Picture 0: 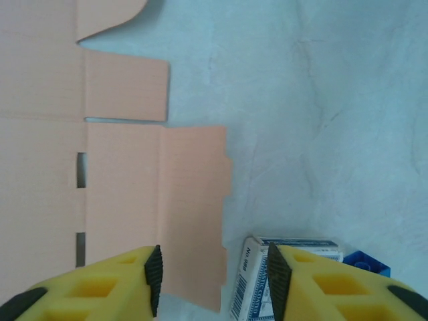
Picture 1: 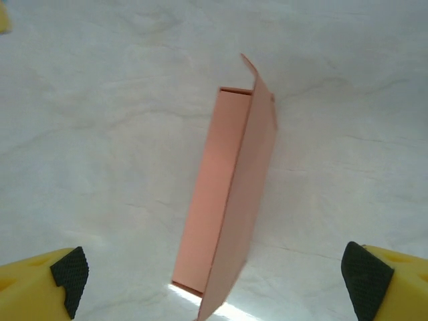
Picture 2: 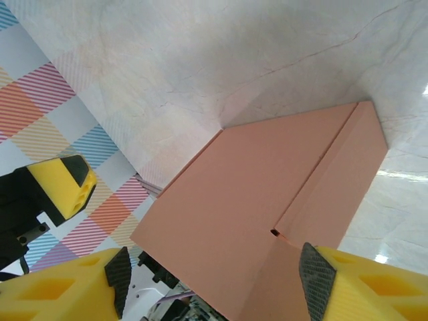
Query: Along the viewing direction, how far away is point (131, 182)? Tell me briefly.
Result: The camera's distance to point (131, 182) comes out to 761 millimetres.
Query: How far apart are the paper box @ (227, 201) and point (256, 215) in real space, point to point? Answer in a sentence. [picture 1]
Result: The 3D distance between the paper box @ (227, 201) and point (256, 215) comes to 123 millimetres.
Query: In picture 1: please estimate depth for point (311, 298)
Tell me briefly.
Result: The camera's distance to point (311, 298) comes out to 255 millimetres.
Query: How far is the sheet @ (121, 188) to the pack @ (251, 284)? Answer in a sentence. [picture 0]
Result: The segment joining the sheet @ (121, 188) and the pack @ (251, 284) has a length of 117 millimetres.
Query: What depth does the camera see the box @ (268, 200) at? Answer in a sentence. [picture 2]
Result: The camera sees the box @ (268, 200) at a depth of 139 millimetres.
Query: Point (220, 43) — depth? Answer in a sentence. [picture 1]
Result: From where the picture was taken, point (220, 43) is about 309 millimetres away.
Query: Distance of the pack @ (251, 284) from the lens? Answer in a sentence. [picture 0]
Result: The camera sees the pack @ (251, 284) at a depth of 192 millimetres.
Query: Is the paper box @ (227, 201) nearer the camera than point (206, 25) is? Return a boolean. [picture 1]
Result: True
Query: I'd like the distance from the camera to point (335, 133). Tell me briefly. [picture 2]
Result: The distance from the camera to point (335, 133) is 150 millimetres.
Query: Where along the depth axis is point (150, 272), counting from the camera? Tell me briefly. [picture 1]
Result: Point (150, 272) lies at roughly 308 millimetres from the camera.
